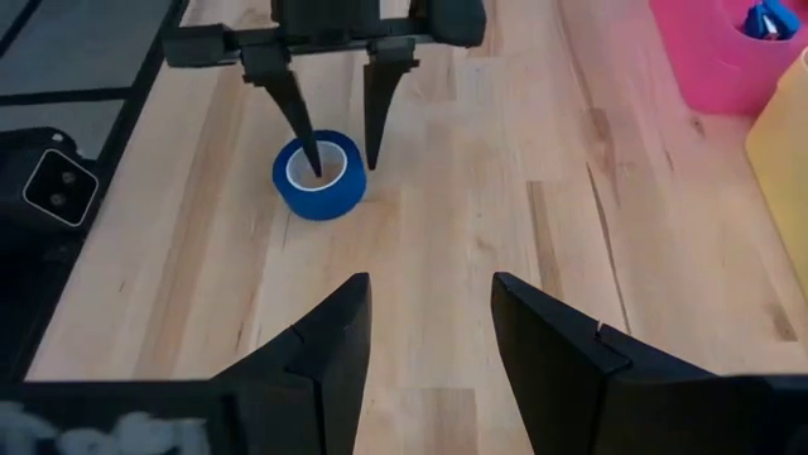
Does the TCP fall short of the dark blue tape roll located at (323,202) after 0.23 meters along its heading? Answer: nope
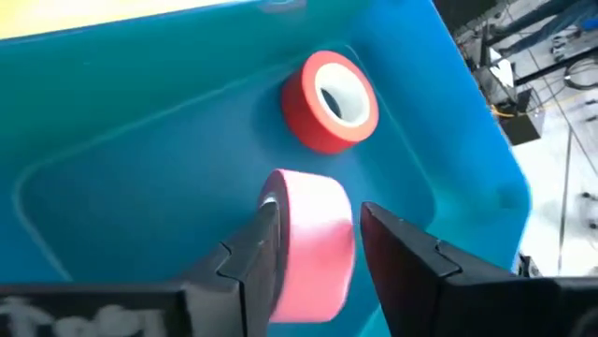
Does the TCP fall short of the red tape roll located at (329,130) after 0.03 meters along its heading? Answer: yep
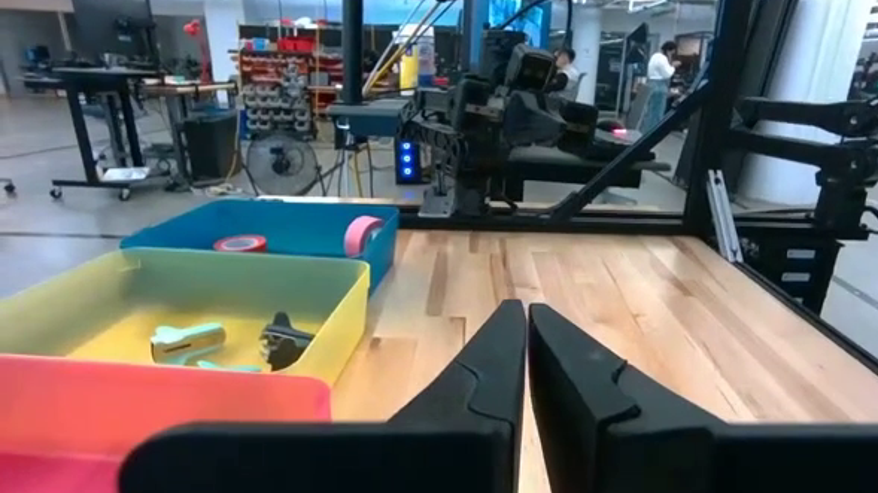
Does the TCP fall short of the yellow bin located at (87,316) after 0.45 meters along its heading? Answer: nope
